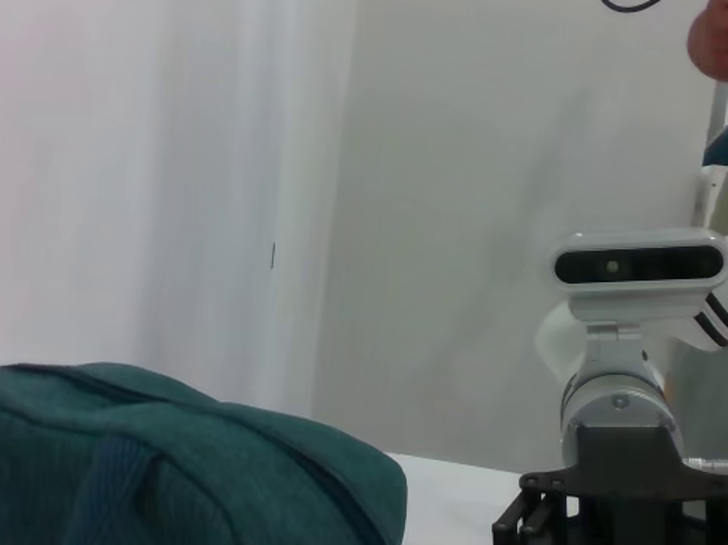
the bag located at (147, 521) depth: 0.219 meters.
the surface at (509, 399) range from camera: 1.740 meters.
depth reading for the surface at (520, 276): 1.725 meters.
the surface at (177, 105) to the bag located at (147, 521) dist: 0.824 meters.
